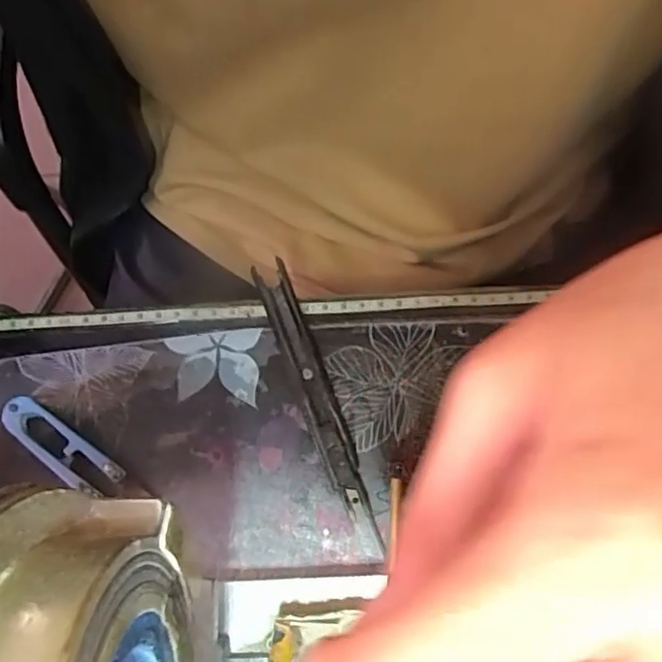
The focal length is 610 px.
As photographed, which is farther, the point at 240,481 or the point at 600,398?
the point at 240,481

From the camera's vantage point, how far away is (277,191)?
0.47 meters

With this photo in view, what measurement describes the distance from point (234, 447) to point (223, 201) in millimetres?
229

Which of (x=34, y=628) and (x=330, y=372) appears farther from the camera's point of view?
(x=330, y=372)

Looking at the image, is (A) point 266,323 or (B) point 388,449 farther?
(A) point 266,323

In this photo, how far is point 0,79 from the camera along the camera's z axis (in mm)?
457

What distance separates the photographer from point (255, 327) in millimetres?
336

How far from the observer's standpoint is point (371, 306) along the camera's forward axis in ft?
1.11

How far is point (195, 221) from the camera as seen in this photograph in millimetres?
490

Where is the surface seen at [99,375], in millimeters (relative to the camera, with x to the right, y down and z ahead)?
(-122, 25, 330)

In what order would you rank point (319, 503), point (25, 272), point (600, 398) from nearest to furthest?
point (600, 398) → point (319, 503) → point (25, 272)

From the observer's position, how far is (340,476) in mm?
289

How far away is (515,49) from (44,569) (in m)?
0.29

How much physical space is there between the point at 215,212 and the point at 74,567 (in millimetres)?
386

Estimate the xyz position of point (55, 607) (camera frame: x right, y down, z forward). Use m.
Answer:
(-0.053, 0.053, 0.112)

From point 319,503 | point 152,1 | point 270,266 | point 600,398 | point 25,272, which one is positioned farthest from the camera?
point 25,272

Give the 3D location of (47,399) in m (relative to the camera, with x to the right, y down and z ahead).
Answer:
(-0.148, 0.038, 0.324)

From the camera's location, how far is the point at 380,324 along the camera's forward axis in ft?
1.08

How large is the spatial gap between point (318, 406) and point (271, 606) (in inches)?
3.91

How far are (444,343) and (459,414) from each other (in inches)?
8.15

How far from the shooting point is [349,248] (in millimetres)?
461

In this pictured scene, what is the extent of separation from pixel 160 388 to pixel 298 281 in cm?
16.2

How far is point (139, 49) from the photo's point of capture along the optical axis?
387 mm
